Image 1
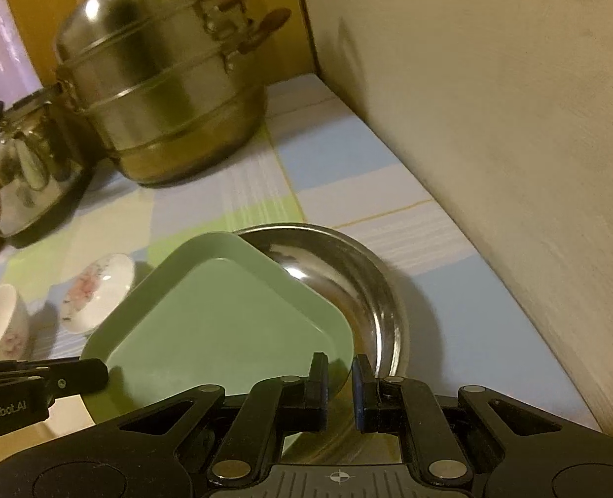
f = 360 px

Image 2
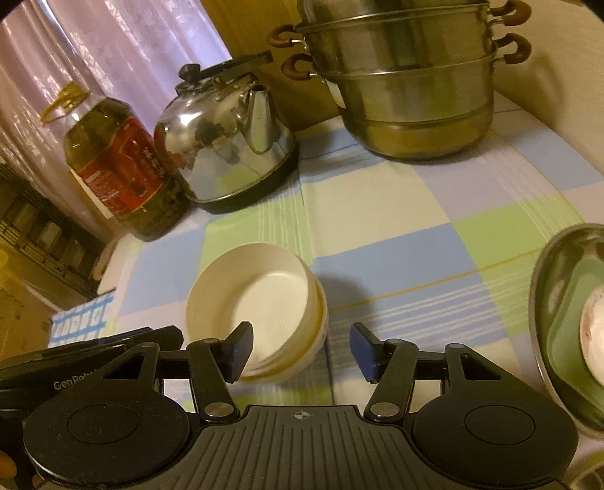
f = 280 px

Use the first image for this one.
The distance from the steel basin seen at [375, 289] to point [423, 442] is 6.9 inches.
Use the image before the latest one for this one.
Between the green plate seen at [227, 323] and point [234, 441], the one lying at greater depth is the green plate seen at [227, 323].
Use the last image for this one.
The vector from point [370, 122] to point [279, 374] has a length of 12.9 inches.
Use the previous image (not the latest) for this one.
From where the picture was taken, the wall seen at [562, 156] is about 6.0 inches away.
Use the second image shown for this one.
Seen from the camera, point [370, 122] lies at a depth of 13.5 inches.
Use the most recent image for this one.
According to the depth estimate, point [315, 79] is 18.2 inches from the camera.
